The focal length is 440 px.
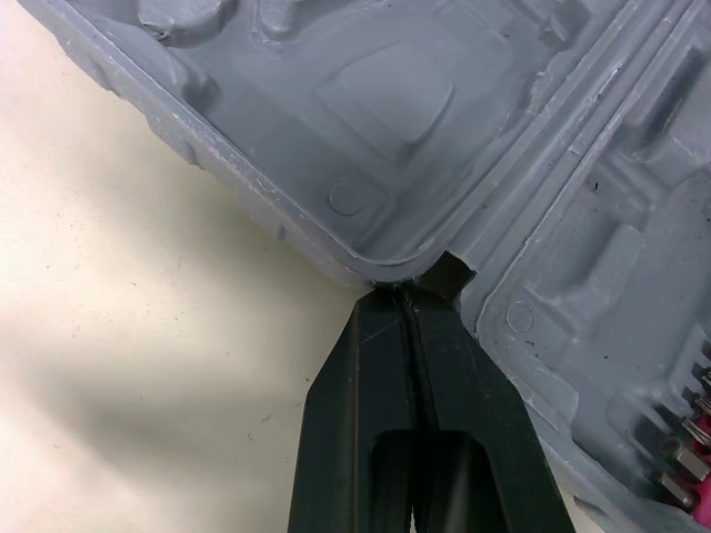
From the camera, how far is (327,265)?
92 millimetres

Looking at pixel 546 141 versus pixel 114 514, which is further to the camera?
pixel 546 141

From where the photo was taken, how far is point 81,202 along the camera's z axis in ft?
0.309

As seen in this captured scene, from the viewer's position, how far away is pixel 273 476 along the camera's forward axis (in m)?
0.089

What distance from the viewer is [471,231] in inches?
3.70

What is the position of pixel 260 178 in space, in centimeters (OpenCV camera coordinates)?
(-1.8, -1.7, 8.5)

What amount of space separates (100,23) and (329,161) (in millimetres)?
53

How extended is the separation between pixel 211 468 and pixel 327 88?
0.091m

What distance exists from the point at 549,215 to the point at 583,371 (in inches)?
1.60

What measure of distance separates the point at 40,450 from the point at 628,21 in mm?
183

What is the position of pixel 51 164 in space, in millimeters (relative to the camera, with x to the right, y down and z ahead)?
(-66, -22, 94)

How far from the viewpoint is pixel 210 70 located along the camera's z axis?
0.101 meters

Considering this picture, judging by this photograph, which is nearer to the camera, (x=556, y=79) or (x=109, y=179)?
(x=109, y=179)

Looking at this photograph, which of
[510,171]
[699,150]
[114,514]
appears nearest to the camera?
[114,514]

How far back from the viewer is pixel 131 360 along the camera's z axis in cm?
8.9

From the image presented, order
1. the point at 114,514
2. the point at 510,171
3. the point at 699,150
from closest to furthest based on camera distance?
1. the point at 114,514
2. the point at 510,171
3. the point at 699,150

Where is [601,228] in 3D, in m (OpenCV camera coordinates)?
(0.067, -0.010, 0.118)

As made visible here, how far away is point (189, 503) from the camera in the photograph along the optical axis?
0.276ft

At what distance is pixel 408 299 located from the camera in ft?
0.276

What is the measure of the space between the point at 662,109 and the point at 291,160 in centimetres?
11.1

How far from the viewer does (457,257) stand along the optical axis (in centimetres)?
9.0

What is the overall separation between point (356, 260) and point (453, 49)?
7.9 cm

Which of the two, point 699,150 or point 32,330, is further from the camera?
point 699,150
